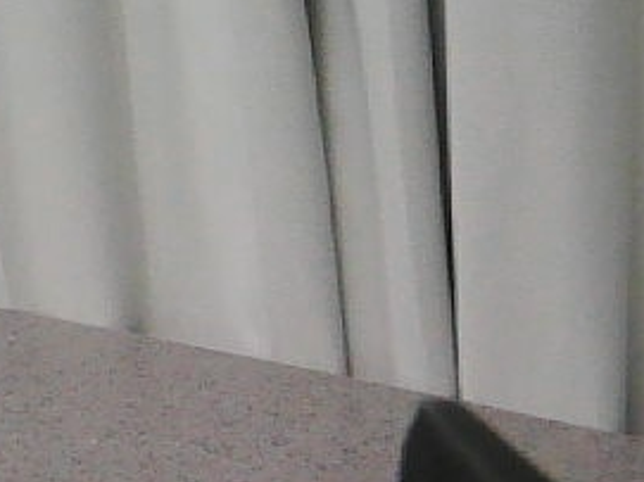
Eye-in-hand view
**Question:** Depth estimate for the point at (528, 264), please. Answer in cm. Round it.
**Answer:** 69

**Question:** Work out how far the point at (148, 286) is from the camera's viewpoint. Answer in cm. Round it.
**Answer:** 85

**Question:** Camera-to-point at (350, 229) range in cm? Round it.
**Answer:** 75

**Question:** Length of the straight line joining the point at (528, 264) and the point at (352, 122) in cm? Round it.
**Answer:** 14

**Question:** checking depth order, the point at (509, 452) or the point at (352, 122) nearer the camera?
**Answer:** point at (509, 452)

